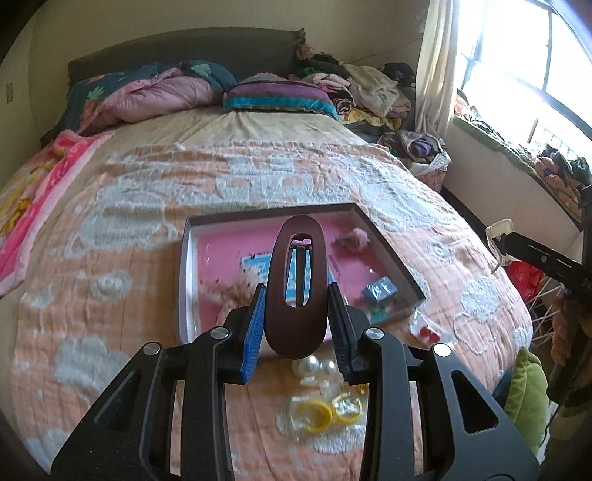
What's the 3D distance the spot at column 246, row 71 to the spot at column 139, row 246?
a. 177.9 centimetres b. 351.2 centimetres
a. 177.9 centimetres
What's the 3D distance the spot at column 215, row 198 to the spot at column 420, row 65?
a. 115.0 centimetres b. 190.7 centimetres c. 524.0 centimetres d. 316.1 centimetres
b. 190.7 centimetres
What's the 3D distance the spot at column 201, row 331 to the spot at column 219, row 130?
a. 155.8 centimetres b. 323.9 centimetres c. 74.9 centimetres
c. 74.9 centimetres
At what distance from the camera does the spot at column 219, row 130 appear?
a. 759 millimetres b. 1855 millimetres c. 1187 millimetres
a. 759 millimetres
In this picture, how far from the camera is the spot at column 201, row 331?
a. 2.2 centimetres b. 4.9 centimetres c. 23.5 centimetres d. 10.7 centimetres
c. 23.5 centimetres
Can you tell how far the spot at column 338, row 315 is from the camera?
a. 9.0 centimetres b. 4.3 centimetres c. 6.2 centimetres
a. 9.0 centimetres
